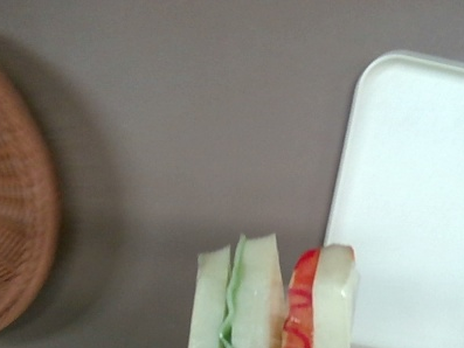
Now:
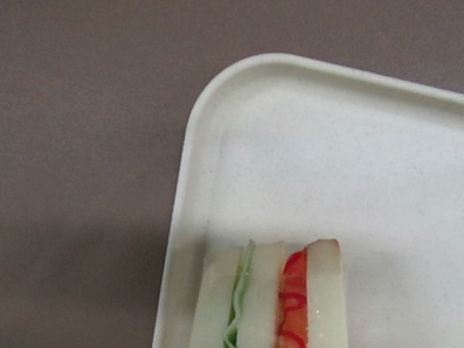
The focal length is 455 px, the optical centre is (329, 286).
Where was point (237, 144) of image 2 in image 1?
[376, 98]
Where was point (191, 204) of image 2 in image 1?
[354, 127]
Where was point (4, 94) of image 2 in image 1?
[268, 76]
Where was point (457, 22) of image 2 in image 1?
out of view
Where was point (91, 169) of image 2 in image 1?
[307, 111]
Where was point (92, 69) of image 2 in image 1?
[310, 64]
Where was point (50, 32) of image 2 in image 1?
[291, 47]
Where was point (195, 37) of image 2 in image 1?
[358, 48]
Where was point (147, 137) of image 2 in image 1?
[334, 95]
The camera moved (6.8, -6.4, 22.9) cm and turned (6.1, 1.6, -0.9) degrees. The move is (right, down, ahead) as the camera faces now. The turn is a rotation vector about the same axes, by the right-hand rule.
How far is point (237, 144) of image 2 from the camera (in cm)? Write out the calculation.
Same point in image 1: (376, 98)
Lens distortion: small
With the camera's turn undone = (376, 98) rotated by (-6.1, -1.6, 0.9) degrees = (364, 154)
Shift in x = 364 - 237 = 127 px
Pixels from centre = 364 - 329 = 35 px
Depth = (focal length * move right - pixels from centre * move ahead) / shift = (455 * 6.8 - 35 * 22.9) / 127 = (3094 - 801.5) / 127 = 2292.5 / 127 = 18.1 cm
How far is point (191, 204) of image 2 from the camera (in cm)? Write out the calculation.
Same point in image 1: (354, 127)
Lens distortion: small
With the camera's turn undone = (354, 127) rotated by (-6.1, -1.6, 0.9) degrees = (343, 180)
Shift in x = 343 - 191 = 152 px
Pixels from centre = 343 - 329 = 14 px
Depth = (focal length * move right - pixels from centre * move ahead) / shift = (455 * 6.8 - 14 * 22.9) / 152 = (3094 - 320.6) / 152 = 2773.4 / 152 = 18.2 cm
